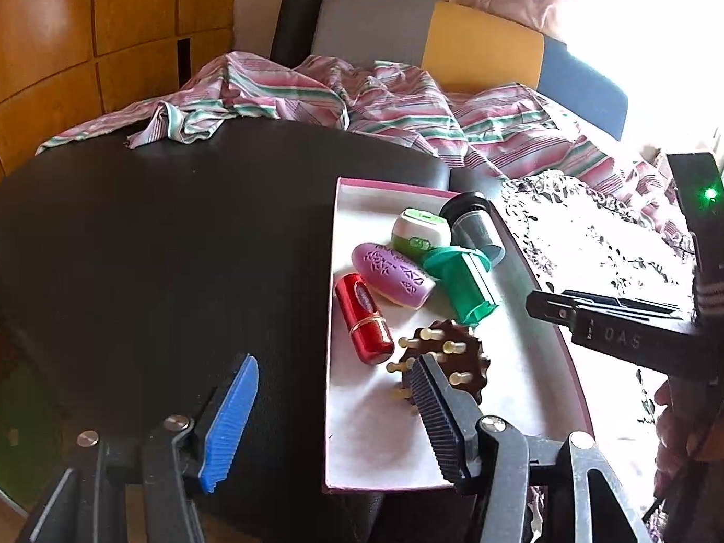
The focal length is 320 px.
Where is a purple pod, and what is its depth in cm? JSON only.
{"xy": [389, 274], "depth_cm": 24.8}
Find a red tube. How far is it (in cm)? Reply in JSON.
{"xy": [372, 337], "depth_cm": 21.0}
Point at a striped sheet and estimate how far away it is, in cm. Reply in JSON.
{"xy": [508, 130], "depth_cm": 64.4}
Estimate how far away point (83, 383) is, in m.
0.184
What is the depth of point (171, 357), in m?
0.214
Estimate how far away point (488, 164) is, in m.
0.610
